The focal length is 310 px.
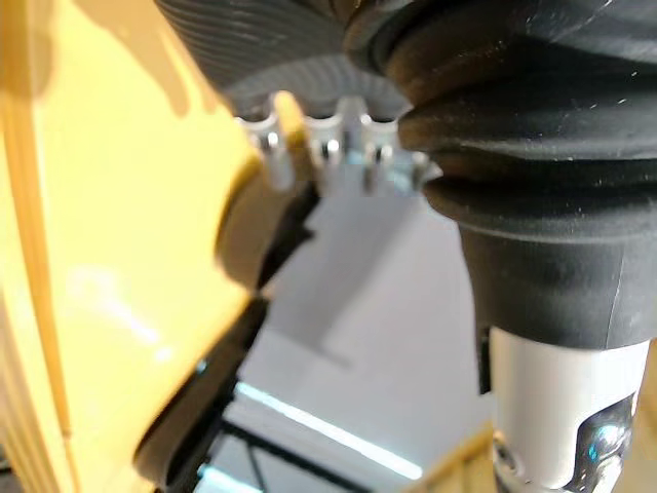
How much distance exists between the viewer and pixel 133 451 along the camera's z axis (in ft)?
1.205

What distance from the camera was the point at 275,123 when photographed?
12.7 centimetres

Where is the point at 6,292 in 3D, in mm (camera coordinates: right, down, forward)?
(-127, 14, 118)

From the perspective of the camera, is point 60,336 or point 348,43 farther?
point 60,336

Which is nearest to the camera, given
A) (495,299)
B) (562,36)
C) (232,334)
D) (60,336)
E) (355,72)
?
(562,36)

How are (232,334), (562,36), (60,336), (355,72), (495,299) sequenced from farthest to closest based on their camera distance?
(232,334) > (60,336) > (355,72) > (495,299) > (562,36)

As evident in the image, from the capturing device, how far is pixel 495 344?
0.239 ft

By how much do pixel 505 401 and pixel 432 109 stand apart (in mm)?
66

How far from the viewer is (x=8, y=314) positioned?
12.6 centimetres

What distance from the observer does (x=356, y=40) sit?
65mm

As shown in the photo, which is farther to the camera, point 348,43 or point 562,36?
point 348,43

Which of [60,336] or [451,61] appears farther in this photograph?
[60,336]

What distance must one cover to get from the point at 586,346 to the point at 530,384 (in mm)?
14

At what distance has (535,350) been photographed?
6.4 cm

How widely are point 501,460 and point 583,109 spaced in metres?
0.082

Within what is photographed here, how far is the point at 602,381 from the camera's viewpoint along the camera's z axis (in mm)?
61

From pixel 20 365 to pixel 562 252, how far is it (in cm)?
21.5

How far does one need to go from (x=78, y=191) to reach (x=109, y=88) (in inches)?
1.61

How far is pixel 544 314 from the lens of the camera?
0.198 ft

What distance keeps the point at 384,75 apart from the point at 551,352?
0.239ft

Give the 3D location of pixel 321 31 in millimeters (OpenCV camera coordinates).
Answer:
(-4, -54, 75)

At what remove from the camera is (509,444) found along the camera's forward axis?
0.075 meters

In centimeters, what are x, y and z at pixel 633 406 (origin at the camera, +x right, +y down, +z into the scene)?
(6.2, 3.2, 6.6)
